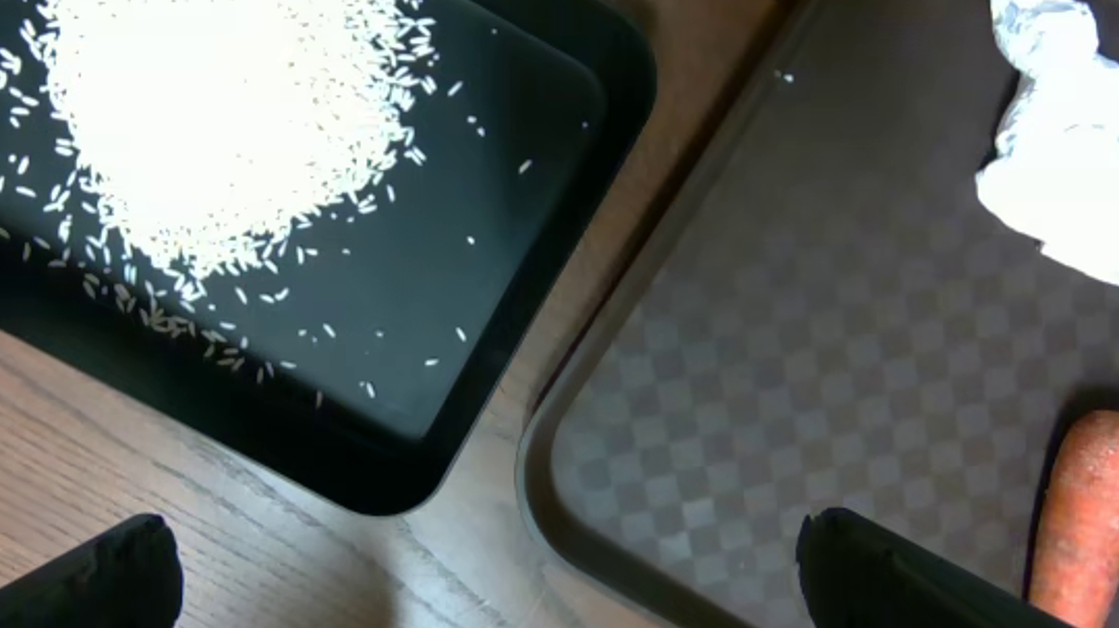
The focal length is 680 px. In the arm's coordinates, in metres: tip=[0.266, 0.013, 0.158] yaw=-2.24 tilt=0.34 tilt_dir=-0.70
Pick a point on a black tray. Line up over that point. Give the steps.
Black tray: pixel (398, 284)
Spot straight below the gripper: (478, 348)
Error right in the image ≈ -0.030 m
Error up in the image ≈ 0.025 m
Image right, in the arm's axes = (cos(yaw), sin(yaw)) = (cos(-2.24), sin(-2.24)) = (-0.620, -0.784)
Image up, in the arm's axes = (-sin(yaw), cos(yaw)) = (0.784, -0.620)
Move = error right · image right + error up · image up = -0.030 · (-0.620, -0.784) + 0.025 · (0.784, -0.620) = (0.038, 0.008) m
New position = tip + move = (0.266, 0.013) + (0.038, 0.008) = (0.304, 0.021) m
Distance to move = √(0.038² + 0.008²) = 0.039 m
Lined up to begin with (within 0.02 m)? 0.039 ≥ 0.02, so no
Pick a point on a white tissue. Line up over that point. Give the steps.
White tissue: pixel (1062, 183)
Spot straight below the gripper: (478, 348)
Error right in the image ≈ 0.213 m
Error up in the image ≈ 0.064 m
Image right, in the arm's axes = (cos(yaw), sin(yaw)) = (cos(-2.24), sin(-2.24)) = (-0.620, -0.784)
Image up, in the arm's axes = (-sin(yaw), cos(yaw)) = (0.784, -0.620)
Move = error right · image right + error up · image up = 0.213 · (-0.620, -0.784) + 0.064 · (0.784, -0.620) = (-0.082, -0.207) m
New position = tip + move = (0.266, 0.013) + (-0.082, -0.207) = (0.184, -0.194) m
Distance to move = √((-0.082)² + (-0.207)²) = 0.223 m
Lined up to begin with (within 0.02 m)? 0.223 ≥ 0.02, so no
